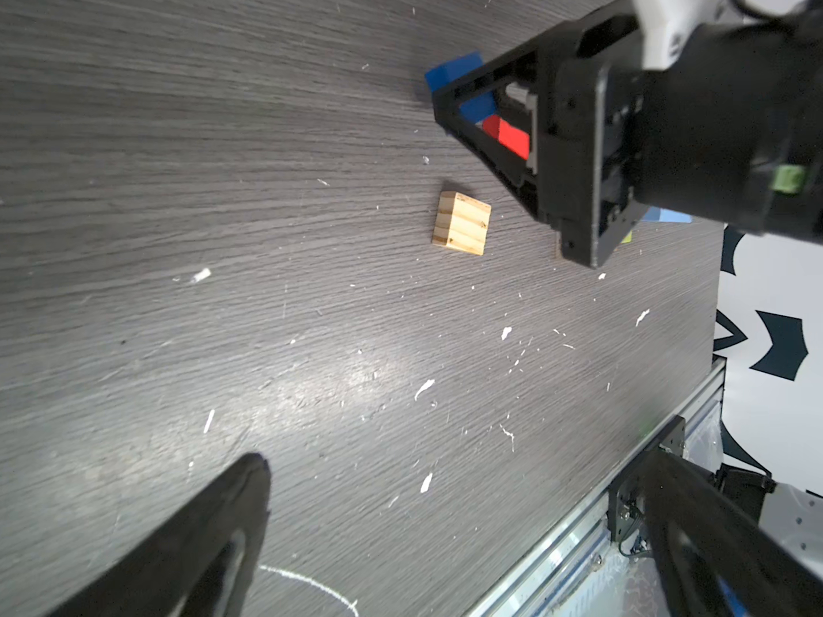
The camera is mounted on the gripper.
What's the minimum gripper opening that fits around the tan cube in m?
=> 0.033
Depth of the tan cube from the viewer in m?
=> 0.219
